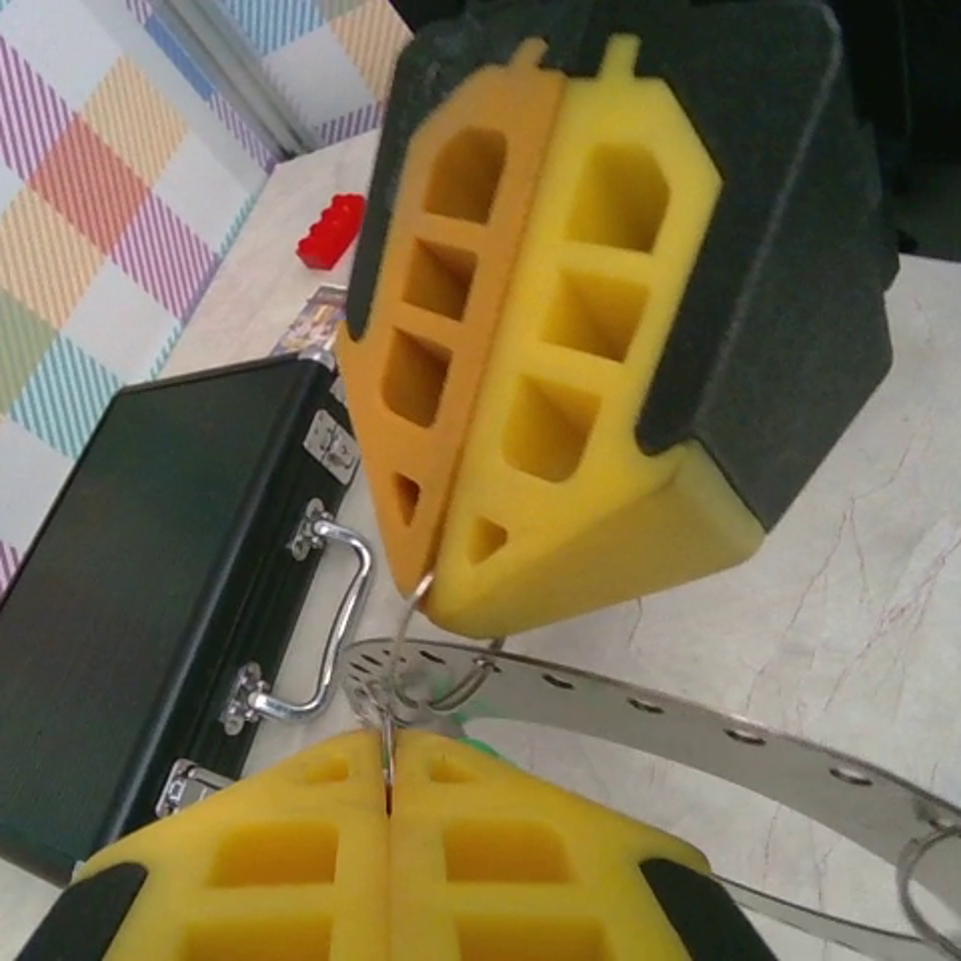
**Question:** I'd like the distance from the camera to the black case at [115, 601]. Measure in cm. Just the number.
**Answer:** 42

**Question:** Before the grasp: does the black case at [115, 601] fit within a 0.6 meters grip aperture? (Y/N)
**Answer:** Y

